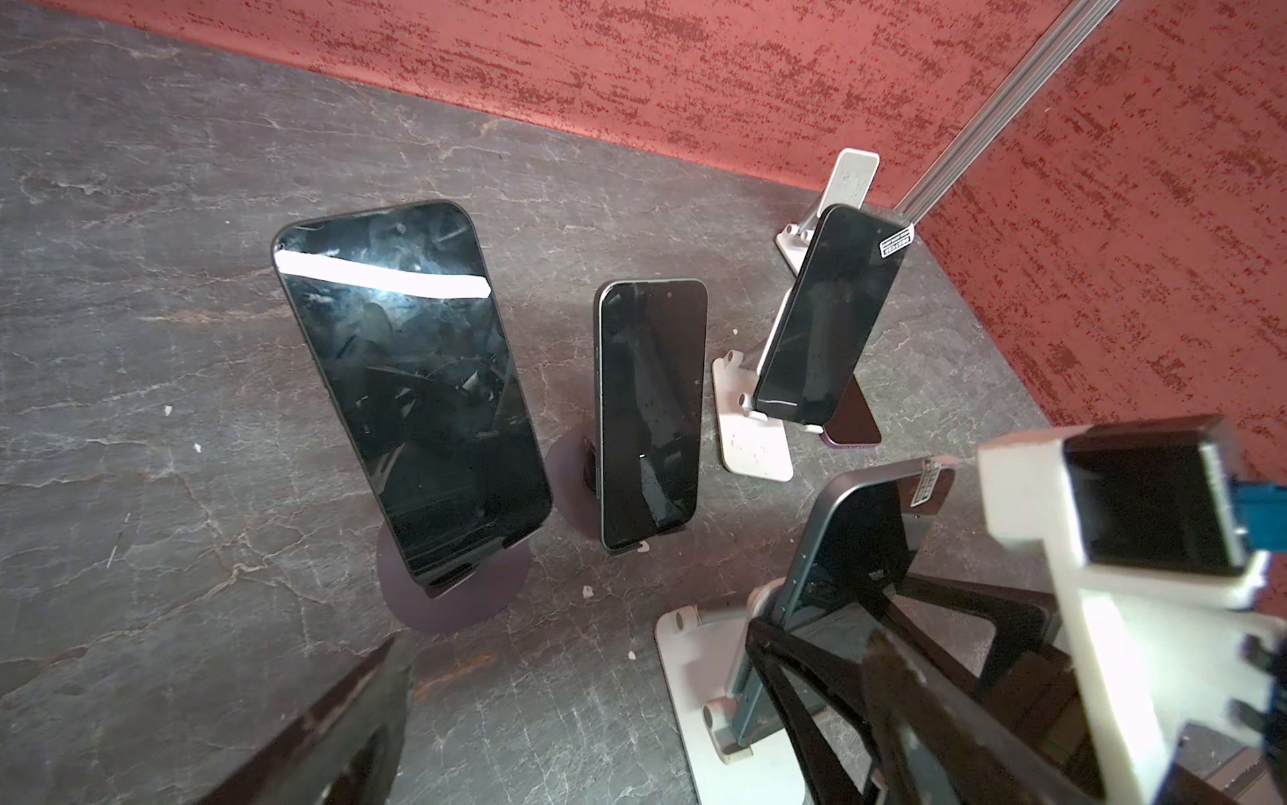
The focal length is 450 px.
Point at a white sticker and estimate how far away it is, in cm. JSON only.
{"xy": [900, 239], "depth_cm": 31.3}
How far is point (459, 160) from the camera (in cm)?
45.4
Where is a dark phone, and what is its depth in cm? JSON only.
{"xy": [846, 275], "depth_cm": 31.6}
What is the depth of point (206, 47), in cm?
41.4
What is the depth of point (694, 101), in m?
0.58
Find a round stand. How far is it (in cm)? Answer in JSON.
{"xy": [565, 459], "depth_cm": 32.5}
